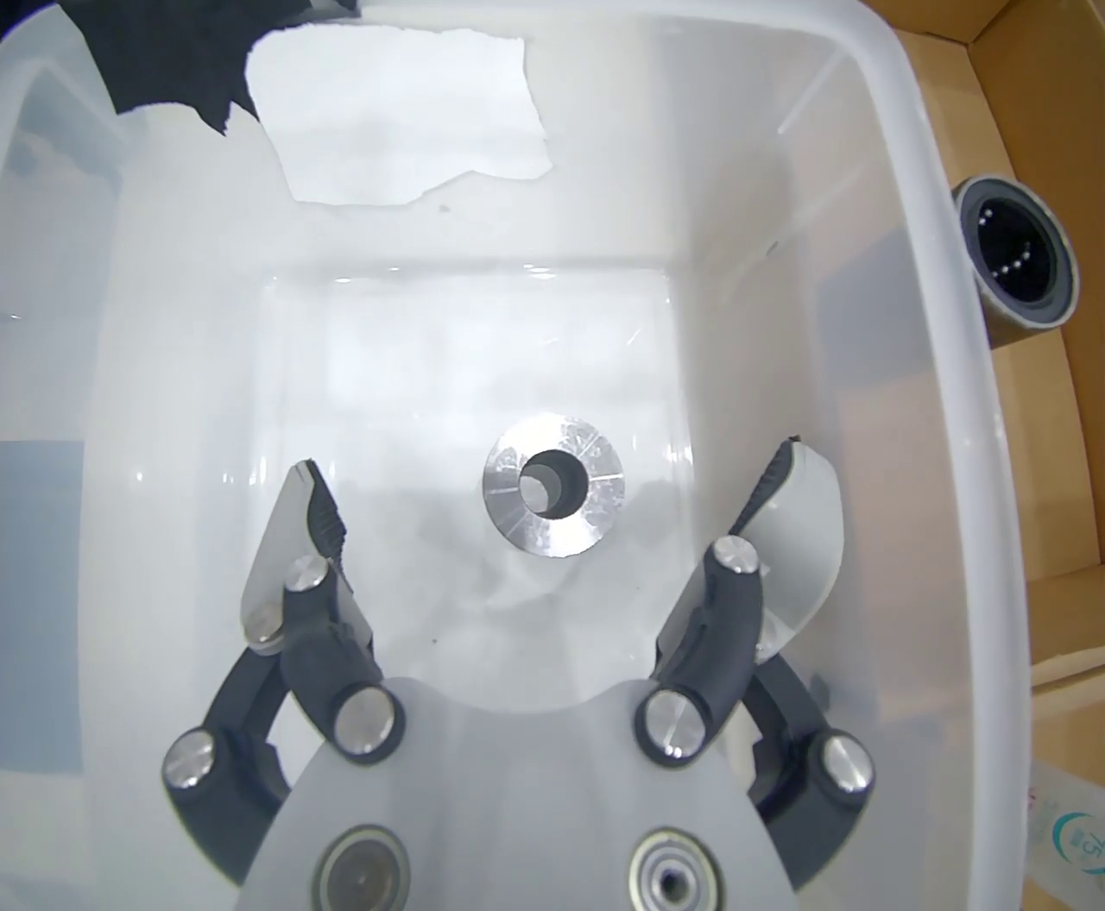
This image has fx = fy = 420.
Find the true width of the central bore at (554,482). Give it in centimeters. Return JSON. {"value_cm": 1.9}
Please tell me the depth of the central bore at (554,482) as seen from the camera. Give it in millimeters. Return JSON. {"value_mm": 115}
